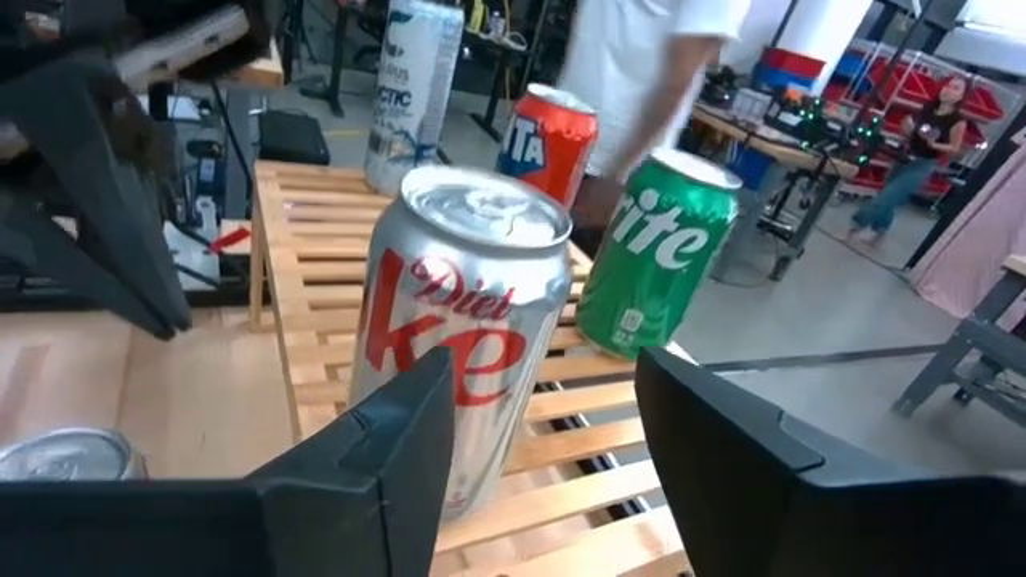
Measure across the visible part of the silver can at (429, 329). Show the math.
Real span ≈ 5.7 cm
Endpoints: (363, 304), (535, 369)
Span in pixels = √((535 - 363)² + (369 - 304)²) = 184 px
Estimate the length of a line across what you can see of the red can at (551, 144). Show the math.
Real span ≈ 6.0 cm
Endpoints: (507, 128), (587, 157)
Span in pixels = √((587 - 507)² + (157 - 128)²) = 85 px
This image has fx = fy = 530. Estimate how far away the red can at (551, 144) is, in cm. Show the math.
Depth = focal length · real span / span in pixels = 530 · 6.0 / 85 = 37.4 cm
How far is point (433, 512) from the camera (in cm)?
8.5
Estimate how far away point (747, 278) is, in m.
3.352
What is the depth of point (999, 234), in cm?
364.8
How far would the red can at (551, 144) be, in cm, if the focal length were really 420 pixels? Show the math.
Depth = focal length · real span / span in pixels = 420 · 6.0 / 85 = 29.6 cm
